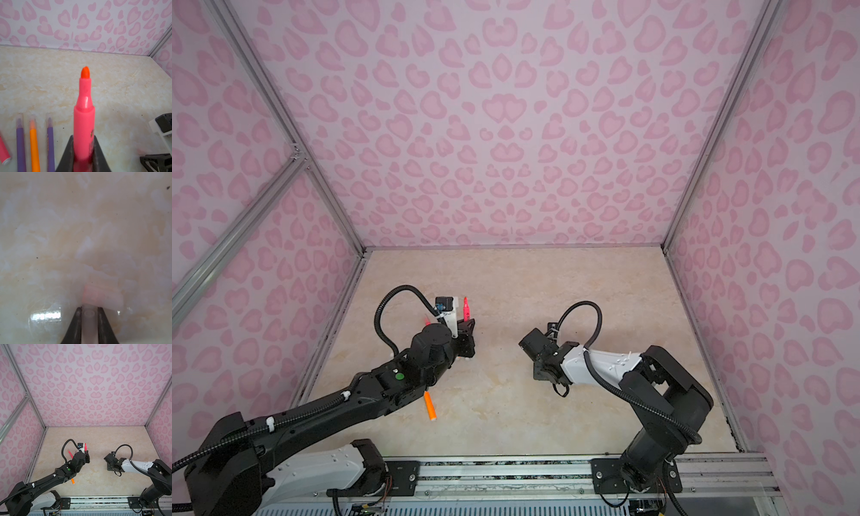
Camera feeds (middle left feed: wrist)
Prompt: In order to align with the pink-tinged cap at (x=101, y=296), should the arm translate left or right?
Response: right

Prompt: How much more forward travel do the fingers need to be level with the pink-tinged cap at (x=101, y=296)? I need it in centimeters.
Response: 1 centimeter

